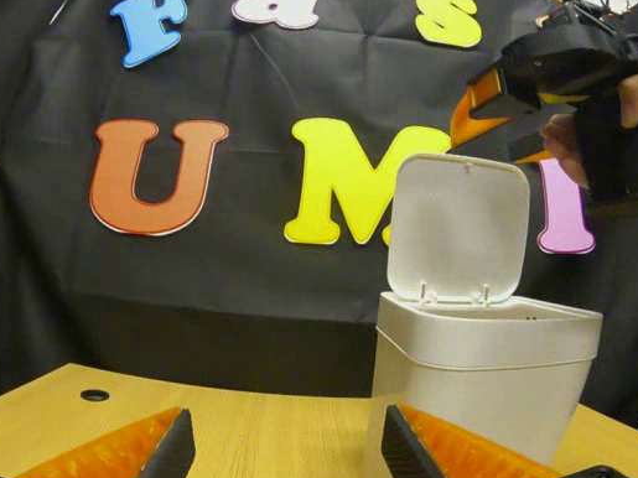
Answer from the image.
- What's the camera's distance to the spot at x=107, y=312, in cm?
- About 68.6 centimetres.
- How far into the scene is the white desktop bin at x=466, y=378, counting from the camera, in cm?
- About 26.2 centimetres.
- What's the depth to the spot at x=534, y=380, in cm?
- About 26.7 centimetres.
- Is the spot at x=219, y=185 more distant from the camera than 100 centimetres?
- No.
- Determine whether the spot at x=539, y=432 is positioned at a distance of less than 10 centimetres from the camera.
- No.
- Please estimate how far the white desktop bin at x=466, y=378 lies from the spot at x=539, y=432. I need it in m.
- About 0.120 metres.
